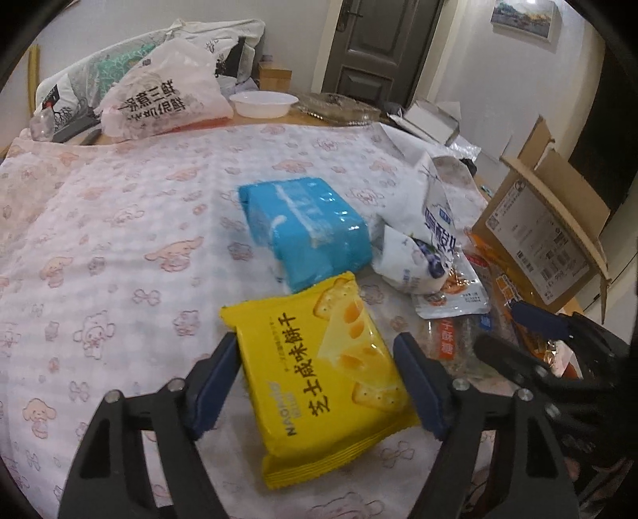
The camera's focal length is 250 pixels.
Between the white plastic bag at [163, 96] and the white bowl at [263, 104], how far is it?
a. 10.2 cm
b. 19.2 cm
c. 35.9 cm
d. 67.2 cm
b. 19.2 cm

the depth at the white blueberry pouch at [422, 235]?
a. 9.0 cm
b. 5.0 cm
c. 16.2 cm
c. 16.2 cm

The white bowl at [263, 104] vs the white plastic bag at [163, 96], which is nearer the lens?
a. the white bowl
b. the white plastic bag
b. the white plastic bag

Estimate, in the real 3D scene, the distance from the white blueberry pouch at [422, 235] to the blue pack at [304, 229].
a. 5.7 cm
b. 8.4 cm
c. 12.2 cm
b. 8.4 cm

